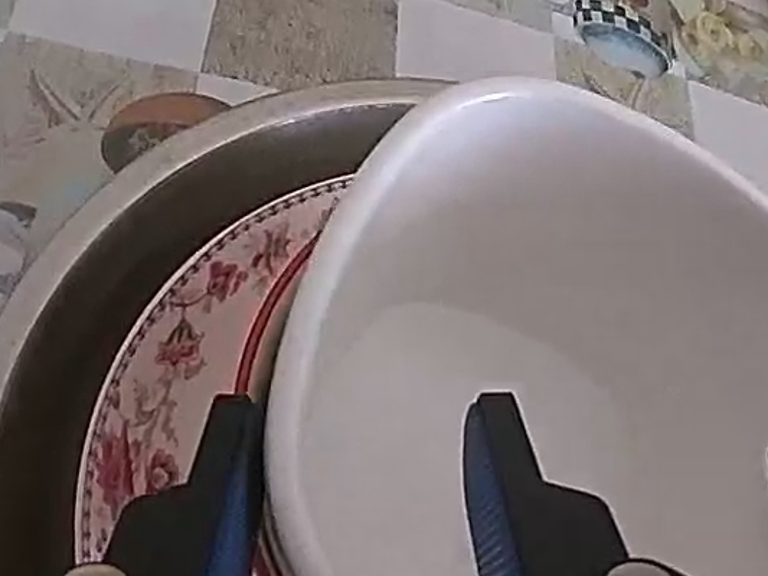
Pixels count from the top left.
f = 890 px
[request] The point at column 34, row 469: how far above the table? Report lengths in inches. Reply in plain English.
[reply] Its height is 2.2 inches.
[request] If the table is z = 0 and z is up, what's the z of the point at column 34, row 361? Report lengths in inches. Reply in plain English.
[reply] Its height is 2.2 inches.
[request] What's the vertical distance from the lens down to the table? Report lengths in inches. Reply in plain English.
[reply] The camera is at 9.3 inches.
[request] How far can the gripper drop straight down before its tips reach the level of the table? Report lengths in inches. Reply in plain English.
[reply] The drop is 4.4 inches.
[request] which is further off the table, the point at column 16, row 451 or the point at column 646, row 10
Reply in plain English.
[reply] The point at column 16, row 451 is higher.
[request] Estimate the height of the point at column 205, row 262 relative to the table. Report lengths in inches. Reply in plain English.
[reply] It's 2.2 inches up.
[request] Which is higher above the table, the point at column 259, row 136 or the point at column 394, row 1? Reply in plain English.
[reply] It's the point at column 259, row 136.
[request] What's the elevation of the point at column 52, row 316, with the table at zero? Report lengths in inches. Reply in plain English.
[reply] Its height is 2.3 inches.
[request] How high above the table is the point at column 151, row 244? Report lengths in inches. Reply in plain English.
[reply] It's 2.2 inches up.
